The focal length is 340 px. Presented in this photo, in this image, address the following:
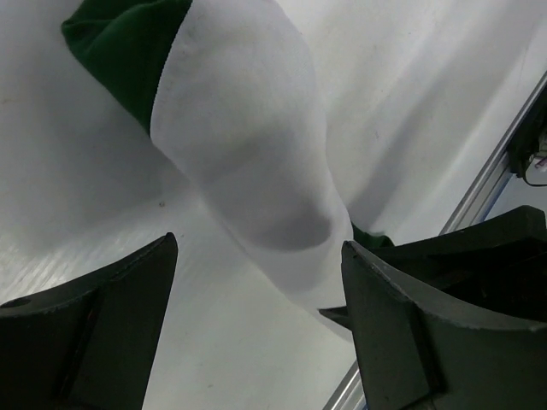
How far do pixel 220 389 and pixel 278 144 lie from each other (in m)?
0.198

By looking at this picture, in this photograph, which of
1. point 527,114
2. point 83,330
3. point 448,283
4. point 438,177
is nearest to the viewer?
point 83,330

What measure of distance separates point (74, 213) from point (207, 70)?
9.3 centimetres

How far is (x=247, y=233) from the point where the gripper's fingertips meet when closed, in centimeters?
1.1

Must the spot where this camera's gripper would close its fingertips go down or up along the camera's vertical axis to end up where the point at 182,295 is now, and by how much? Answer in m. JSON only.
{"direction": "down", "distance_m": 0.034}

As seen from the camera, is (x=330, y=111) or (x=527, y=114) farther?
(x=527, y=114)

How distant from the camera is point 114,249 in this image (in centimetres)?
16.4

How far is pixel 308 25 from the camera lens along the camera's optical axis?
191 mm

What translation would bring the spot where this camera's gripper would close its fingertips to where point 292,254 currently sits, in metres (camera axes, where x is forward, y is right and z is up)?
(0.019, 0.016, -0.006)

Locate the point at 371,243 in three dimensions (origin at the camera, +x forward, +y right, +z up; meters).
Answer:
(0.290, 0.086, -0.031)

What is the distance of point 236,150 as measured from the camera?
0.121 metres

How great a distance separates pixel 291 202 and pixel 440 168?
0.822 ft

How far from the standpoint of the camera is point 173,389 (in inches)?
8.45

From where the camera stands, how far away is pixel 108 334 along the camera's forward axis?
0.089 meters

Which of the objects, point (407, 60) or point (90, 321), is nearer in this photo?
point (90, 321)

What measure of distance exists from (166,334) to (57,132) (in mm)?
126

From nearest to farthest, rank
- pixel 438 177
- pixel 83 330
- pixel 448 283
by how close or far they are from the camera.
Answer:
pixel 83 330
pixel 448 283
pixel 438 177

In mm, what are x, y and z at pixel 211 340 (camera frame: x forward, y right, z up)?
(221, -40, -88)

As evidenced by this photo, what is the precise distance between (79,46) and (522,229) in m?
0.213

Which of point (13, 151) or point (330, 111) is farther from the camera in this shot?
point (330, 111)

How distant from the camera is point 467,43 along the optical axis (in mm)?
293

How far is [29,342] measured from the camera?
0.060 m

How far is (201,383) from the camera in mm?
227

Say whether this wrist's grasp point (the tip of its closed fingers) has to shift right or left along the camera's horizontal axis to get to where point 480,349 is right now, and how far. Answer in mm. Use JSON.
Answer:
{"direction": "right", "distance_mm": 38}

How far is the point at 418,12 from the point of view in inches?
9.60

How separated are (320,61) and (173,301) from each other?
0.169 meters

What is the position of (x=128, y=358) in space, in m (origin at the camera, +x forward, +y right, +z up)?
(0.101, -0.044, -0.046)
